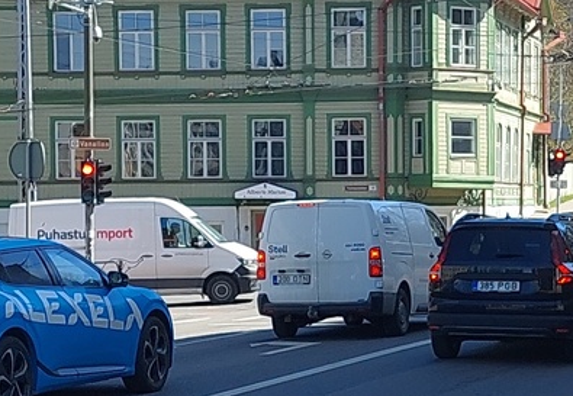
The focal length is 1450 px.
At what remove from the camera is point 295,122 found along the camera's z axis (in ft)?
155

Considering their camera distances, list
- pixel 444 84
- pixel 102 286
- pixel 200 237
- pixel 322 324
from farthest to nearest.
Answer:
pixel 444 84, pixel 200 237, pixel 322 324, pixel 102 286

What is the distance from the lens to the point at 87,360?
1305 cm

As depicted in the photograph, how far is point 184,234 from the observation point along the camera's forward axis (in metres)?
33.6

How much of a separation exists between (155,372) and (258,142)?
109ft

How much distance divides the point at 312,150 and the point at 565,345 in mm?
30447

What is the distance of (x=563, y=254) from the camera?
16.5 m

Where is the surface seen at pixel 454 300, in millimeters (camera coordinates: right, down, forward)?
(1940, 1187, 16691)

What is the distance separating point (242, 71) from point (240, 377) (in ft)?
107

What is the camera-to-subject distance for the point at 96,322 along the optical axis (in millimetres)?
13194

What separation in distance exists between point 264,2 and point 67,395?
34.3 m

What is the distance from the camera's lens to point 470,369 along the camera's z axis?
16.2m

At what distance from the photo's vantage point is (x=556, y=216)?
1738 centimetres

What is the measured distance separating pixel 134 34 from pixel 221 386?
3374 cm

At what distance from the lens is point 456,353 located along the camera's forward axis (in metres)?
17.2

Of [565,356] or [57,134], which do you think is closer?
[565,356]

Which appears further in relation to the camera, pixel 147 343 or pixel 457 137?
pixel 457 137

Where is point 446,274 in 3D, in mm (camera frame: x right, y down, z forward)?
(1856, 894, 16840)

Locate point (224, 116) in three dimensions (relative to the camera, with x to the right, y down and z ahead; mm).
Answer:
(-2032, -2646, 47423)

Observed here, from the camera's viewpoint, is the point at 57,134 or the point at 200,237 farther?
the point at 57,134

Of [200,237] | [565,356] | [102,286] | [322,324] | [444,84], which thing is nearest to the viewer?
[102,286]

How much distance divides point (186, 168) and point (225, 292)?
48.0 feet

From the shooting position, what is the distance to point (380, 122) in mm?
47087
